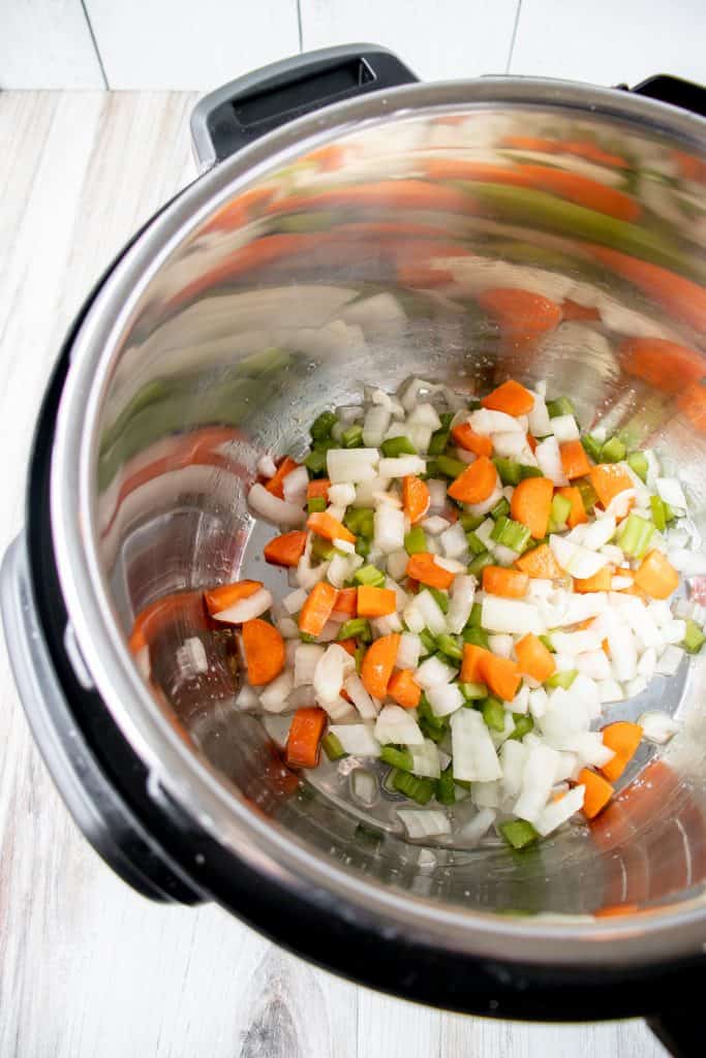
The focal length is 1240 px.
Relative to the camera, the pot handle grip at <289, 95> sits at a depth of 51.7 centimeters.
